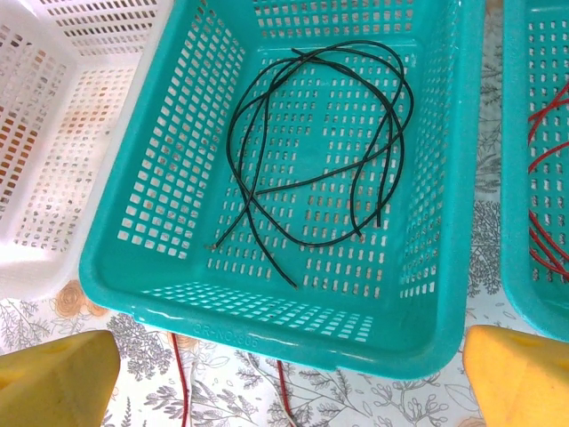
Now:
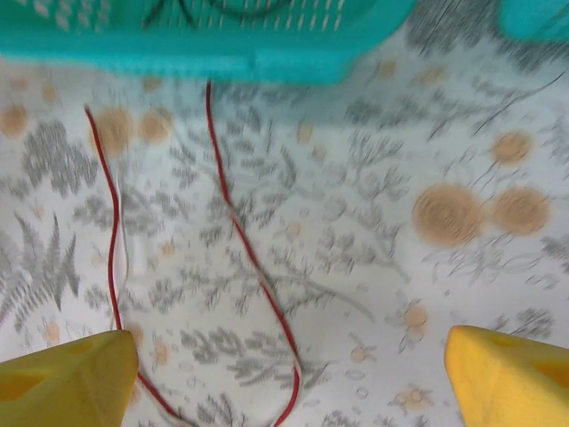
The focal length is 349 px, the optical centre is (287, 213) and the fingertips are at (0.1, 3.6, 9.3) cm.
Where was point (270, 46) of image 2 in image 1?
[349, 366]
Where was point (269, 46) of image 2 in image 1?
[348, 366]
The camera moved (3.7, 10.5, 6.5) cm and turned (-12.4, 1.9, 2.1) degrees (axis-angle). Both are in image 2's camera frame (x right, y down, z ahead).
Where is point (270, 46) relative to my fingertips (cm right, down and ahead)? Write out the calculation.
Same point in image 1: (349, 366)
Lens distortion: small
Corrected for the turn = (349, 366) rotated by (12.4, -1.9, -2.1) degrees = (337, 280)
Shift in y = 280 - 46 = 234 px
Pixels from centre = 280 - 213 = 67 px
Depth = (focal length · move down - pixels from centre · move ahead) / shift = (349 · 10.5 - 67 · 6.5) / 234 = (3664.5 - 435.5) / 234 = 3229 / 234 = 13.8 cm
Right of the camera = (x - centre x) · depth / focal length = (270 - 287) · 13.8 / 349 = -0.7 cm
Down from the camera = (y - centre y) · depth / focal length = (46 - 213) · 13.8 / 349 = -6.6 cm
Offset = (right, down, depth) - fingertips = (-0.7, -6.6, 13.8) - (0.1, 3.6, 9.3) = (-0.8, -10.2, 4.5) cm
Would the fingertips close on that exact spot? no
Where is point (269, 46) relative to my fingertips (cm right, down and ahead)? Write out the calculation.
Same point in image 1: (348, 366)
Lens distortion: small
Corrected for the turn = (348, 366) rotated by (12.4, -1.9, -2.1) degrees = (336, 280)
Shift in y = 280 - 46 = 234 px
Pixels from centre = 280 - 213 = 67 px
Depth = (focal length · move down - pixels from centre · move ahead) / shift = (349 · 10.5 - 67 · 6.5) / 234 = (3664.5 - 435.5) / 234 = 3229 / 234 = 13.8 cm
Right of the camera = (x - centre x) · depth / focal length = (269 - 287) · 13.8 / 349 = -0.7 cm
Down from the camera = (y - centre y) · depth / focal length = (46 - 213) · 13.8 / 349 = -6.6 cm
Offset = (right, down, depth) - fingertips = (-0.7, -6.6, 13.8) - (0.1, 3.6, 9.3) = (-0.8, -10.2, 4.5) cm
Would the fingertips close on that exact spot? no
